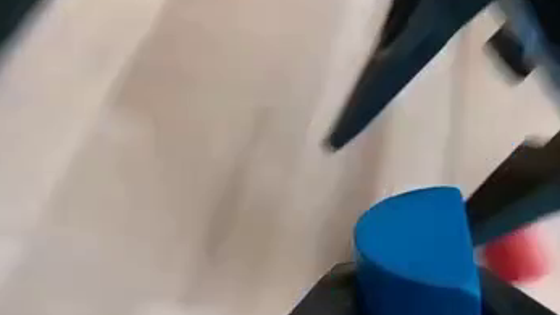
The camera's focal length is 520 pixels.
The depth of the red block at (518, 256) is 27.6cm.
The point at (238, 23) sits 30.8cm from the camera.
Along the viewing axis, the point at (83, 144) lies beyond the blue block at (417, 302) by 16.6cm.
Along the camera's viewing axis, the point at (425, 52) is 16.7cm out.
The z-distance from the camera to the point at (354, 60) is 32.8cm.
